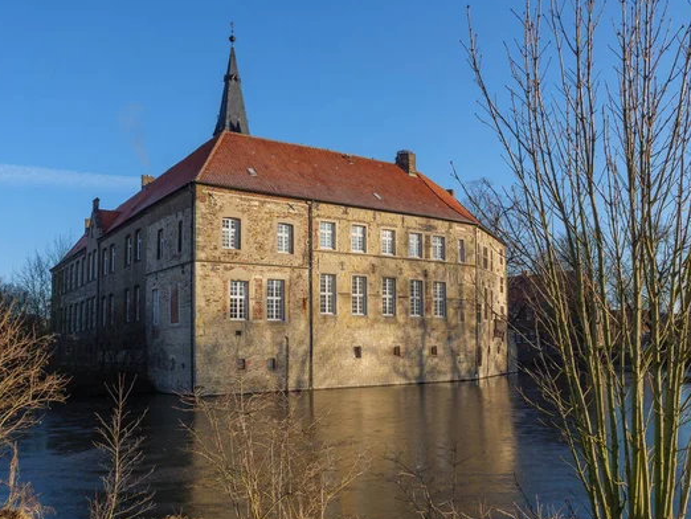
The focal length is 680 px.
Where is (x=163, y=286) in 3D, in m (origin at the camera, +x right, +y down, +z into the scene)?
(-7.98, 1.19, 29.72)

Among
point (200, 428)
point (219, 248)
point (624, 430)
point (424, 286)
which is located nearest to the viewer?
point (624, 430)

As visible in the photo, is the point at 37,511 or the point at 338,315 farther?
the point at 338,315

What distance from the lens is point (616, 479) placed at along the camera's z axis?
3.58 metres

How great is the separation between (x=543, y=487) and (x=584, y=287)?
7.42 metres

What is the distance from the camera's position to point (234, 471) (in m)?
6.31

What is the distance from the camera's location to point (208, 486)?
10666 mm

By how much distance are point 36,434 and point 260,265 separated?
12.6 m

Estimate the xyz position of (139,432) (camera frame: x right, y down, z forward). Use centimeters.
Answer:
(-515, 432, 1691)

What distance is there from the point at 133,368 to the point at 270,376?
6.68m

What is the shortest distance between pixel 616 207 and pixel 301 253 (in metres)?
26.3

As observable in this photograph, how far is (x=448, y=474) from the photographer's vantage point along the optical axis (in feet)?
37.0

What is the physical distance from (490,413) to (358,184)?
1625 cm

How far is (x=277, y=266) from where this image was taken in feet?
95.1

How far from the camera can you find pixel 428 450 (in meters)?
13.5

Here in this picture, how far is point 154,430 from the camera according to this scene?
1734 centimetres

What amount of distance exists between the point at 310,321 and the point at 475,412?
10685mm

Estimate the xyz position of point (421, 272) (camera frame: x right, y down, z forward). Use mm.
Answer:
(3808, 630, 33713)

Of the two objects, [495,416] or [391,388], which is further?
[391,388]

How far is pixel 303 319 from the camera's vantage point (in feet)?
96.5

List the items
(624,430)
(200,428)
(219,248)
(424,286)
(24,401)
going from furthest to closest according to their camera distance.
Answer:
(424,286), (219,248), (200,428), (24,401), (624,430)

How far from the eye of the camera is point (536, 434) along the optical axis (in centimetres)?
1596

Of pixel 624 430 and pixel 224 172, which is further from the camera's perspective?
pixel 224 172
